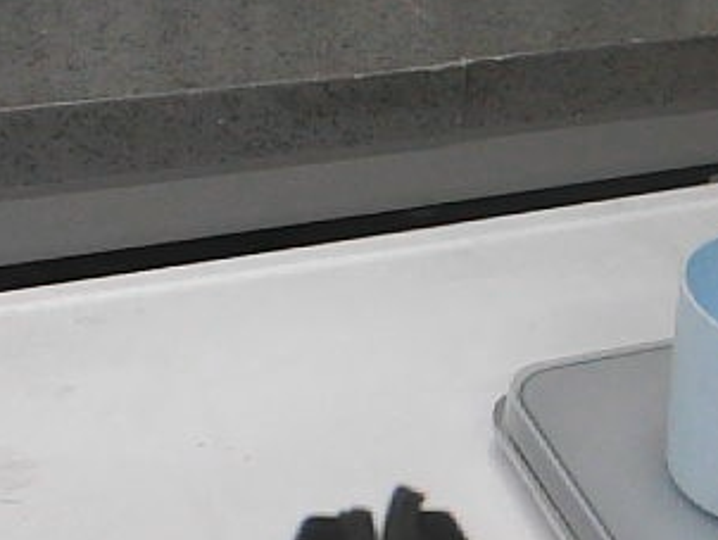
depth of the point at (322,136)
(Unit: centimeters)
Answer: 57.6 cm.
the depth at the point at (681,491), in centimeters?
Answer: 41.7 cm.
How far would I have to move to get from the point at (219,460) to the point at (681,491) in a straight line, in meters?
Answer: 0.184 m.
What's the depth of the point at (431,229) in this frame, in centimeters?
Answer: 63.2 cm.
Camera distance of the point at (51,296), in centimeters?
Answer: 57.3 cm.
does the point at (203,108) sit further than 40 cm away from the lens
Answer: Yes.
